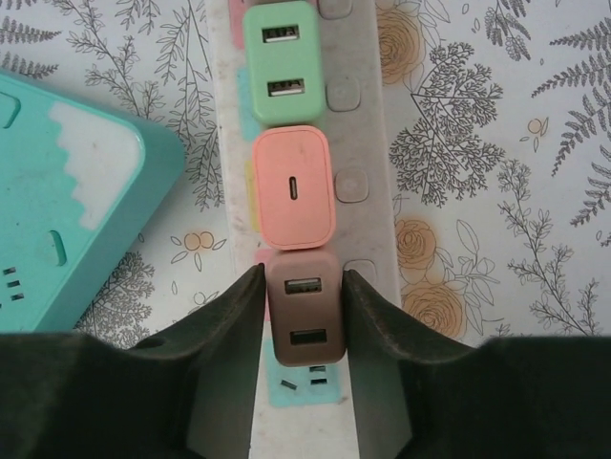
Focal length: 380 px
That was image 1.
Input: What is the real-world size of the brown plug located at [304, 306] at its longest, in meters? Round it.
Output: 0.04
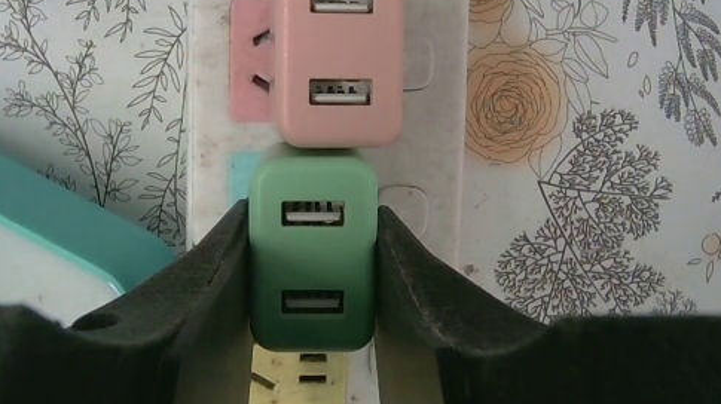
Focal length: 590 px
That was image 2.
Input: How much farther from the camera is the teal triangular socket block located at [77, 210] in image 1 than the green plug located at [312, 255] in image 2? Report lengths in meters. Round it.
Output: 0.05
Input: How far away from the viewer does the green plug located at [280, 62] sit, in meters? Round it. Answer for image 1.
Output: 0.13
